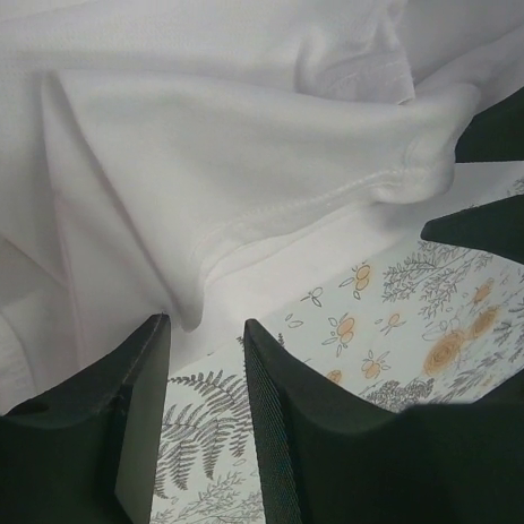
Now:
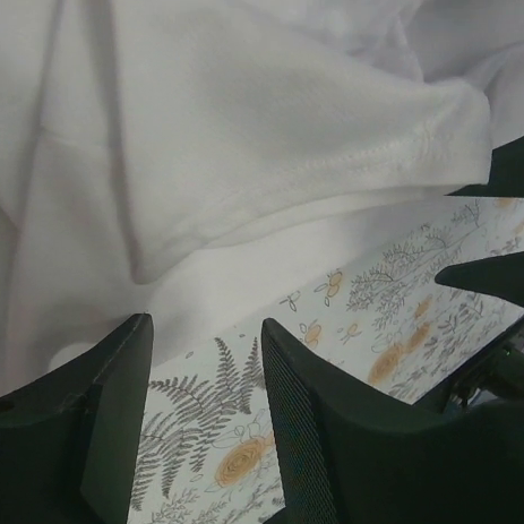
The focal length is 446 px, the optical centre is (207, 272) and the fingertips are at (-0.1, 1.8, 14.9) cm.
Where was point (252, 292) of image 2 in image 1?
[269, 294]
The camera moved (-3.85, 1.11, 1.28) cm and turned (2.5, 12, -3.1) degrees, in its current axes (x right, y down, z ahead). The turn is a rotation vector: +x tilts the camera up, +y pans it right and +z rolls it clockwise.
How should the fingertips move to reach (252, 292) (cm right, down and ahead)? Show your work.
Match in image 1: (269, 294)
Lens distortion: small
With the camera's turn undone = (269, 294) rotated by (-2.5, -12, 3.1) degrees = (173, 314)
Disparity in x = 173 - 252 = -79 px
Pixels from centre = 173 - 207 = -34 px
Depth = (focal length * move right - pixels from centre * move ahead) / disparity = (446 * (-3.85) - (-34) * 1.28) / (-79) = (-1717.1 - (-43.52)) / (-79) = -1673.58 / (-79) = 21.2 cm
Right of the camera = (x - centre x) * depth / focal length = (252 - 207) * 21.2 / 446 = 2.1 cm
Down from the camera = (y - centre y) * depth / focal length = (292 - 272) * 21.2 / 446 = 1.0 cm
Offset = (right, down, depth) - fingertips = (2.1, 1.0, 21.2) - (-0.1, 1.8, 14.9) = (2.2, -0.8, 6.3) cm
If I closed now, would that point be between the fingertips? no
